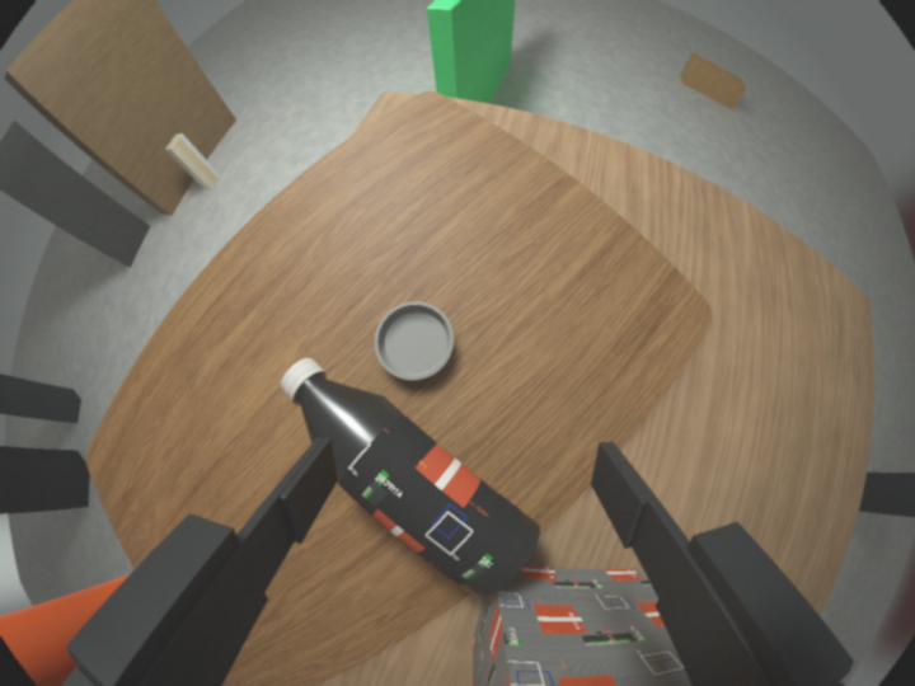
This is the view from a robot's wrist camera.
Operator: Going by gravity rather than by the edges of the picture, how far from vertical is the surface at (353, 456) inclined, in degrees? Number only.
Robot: 87
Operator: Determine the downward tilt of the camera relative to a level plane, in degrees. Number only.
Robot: 77
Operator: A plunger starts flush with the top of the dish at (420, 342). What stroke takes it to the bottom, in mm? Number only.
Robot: 8
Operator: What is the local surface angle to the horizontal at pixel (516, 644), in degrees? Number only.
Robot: 90
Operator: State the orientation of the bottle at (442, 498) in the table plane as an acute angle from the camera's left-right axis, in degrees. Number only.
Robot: 40
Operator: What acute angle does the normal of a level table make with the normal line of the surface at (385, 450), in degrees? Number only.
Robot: 25
